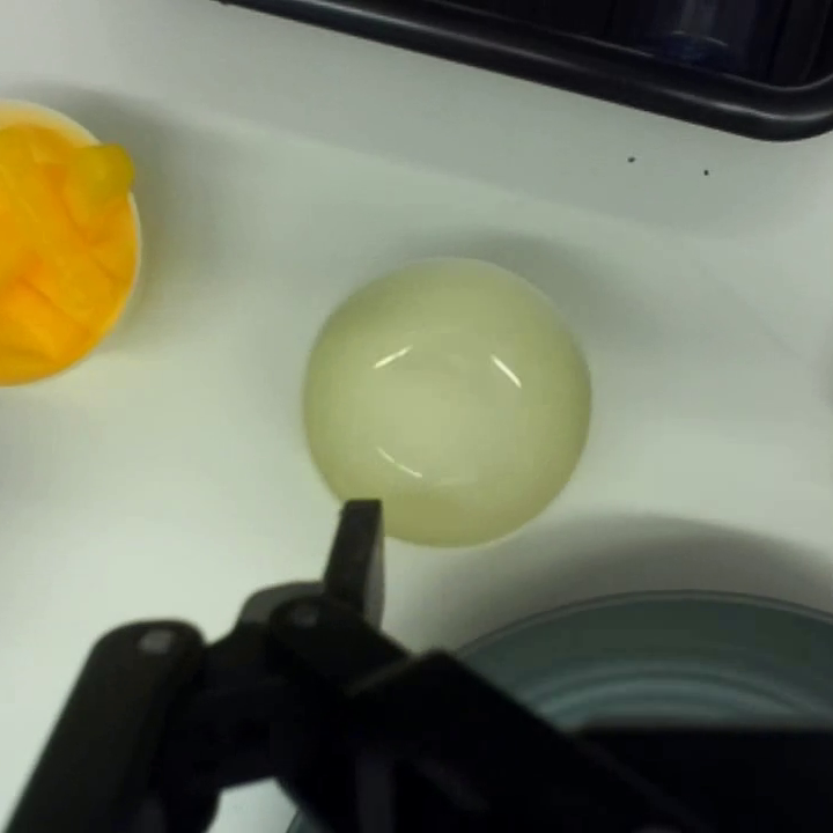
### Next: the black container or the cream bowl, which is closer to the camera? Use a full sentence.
Of the black container and the cream bowl, the one in front from the camera's view is the black container.

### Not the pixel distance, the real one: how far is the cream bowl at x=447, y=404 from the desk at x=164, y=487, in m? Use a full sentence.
The vector from the cream bowl to the desk has a length of 0.099 m.

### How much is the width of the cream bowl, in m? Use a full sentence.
The true width of the cream bowl is 0.094 m.

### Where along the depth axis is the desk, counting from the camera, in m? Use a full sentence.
The estimated depth of the desk from the camera is 0.285 m.

